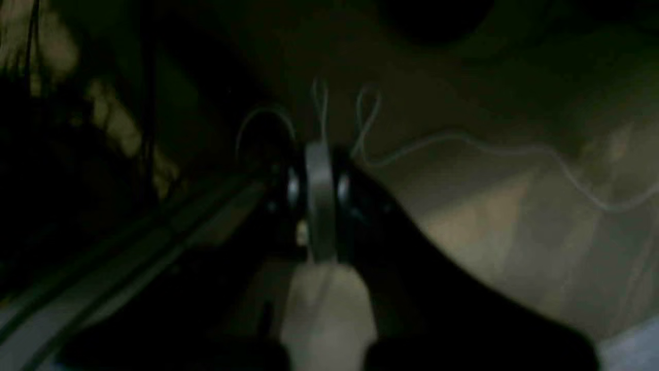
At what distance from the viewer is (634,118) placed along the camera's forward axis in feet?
0.813

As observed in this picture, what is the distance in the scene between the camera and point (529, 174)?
0.269 meters

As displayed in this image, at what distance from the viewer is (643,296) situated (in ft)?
1.021

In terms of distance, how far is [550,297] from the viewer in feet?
1.016

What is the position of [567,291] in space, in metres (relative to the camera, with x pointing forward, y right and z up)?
(0.308, 0.261, -0.116)

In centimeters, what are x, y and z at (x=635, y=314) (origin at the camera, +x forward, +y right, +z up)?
(31.9, 35.2, -14.8)

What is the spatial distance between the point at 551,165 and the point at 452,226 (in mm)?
106

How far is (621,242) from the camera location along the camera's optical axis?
0.950 ft

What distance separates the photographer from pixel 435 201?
0.281 meters

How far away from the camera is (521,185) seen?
272 mm

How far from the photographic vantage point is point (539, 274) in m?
0.301

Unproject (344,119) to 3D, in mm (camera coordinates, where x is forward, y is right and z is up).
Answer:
(256, 13, 60)

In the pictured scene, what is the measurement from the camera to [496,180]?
27.0 cm
